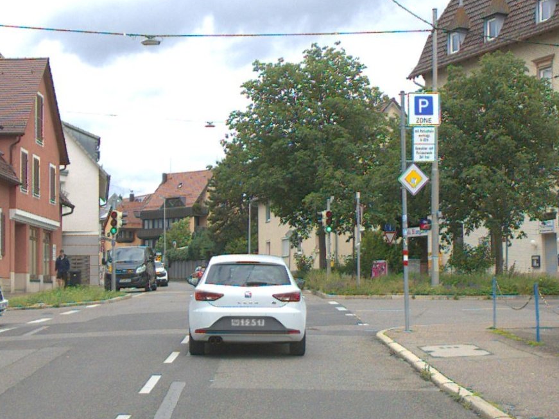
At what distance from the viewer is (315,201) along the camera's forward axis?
43.7 m

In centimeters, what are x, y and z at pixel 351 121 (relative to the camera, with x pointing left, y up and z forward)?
(-347, 402, 5013)

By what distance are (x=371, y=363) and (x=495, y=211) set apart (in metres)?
22.8

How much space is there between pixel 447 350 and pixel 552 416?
6005 millimetres

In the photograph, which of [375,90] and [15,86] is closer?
[15,86]

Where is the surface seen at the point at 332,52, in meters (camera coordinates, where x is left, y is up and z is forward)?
(-2.46, 6.93, 48.48)

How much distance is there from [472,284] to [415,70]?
83.8 ft

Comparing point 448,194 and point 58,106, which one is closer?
point 448,194

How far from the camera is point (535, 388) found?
1092 cm

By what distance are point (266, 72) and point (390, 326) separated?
27323mm

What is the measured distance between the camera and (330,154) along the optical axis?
49445mm

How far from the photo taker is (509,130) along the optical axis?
36984 millimetres

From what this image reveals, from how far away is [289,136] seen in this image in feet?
156

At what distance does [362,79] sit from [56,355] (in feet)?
112

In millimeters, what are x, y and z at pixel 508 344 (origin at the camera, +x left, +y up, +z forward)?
(-3532, -1982, 15902)

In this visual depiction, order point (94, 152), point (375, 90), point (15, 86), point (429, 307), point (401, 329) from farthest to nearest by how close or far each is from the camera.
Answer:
point (94, 152), point (375, 90), point (15, 86), point (429, 307), point (401, 329)

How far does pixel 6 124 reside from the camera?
133 feet

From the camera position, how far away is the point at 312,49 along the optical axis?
48744mm

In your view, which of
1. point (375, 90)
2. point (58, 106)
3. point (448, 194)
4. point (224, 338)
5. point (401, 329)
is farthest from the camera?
point (375, 90)

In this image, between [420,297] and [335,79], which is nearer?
[420,297]

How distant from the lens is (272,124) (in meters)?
47.3

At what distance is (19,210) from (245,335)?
28.1 m

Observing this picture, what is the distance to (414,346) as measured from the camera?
16.1 metres
